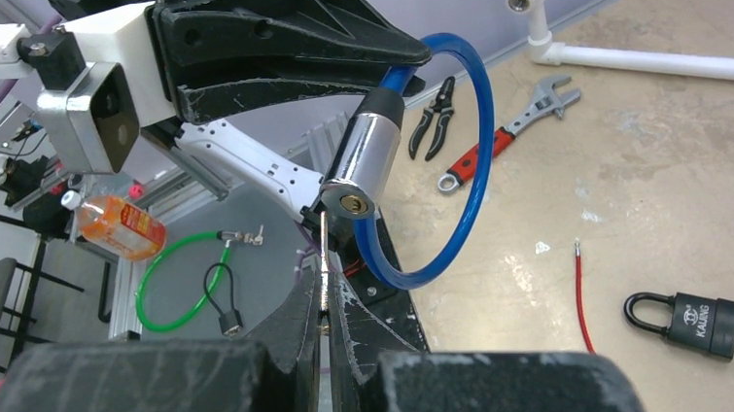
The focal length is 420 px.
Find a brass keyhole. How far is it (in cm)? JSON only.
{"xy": [345, 203], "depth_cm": 17.0}
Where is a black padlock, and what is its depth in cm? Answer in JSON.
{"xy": [689, 322], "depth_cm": 40.7}
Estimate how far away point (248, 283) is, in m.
0.723
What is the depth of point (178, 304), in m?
0.773
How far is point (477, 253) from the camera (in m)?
0.570
